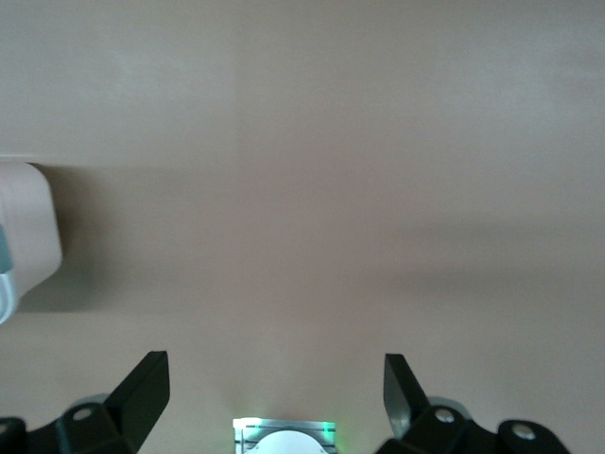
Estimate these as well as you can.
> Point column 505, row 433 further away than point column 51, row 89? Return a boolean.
false
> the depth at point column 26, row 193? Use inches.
20.7 inches, roughly.
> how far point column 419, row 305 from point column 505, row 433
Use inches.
Estimated: 21.8 inches.
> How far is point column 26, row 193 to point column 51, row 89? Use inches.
That's roughly 6.5 inches.
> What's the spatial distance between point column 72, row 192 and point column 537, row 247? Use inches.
About 30.2 inches.
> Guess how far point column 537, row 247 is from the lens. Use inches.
Close to 23.3 inches.
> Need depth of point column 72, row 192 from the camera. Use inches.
I'd say 23.5 inches.
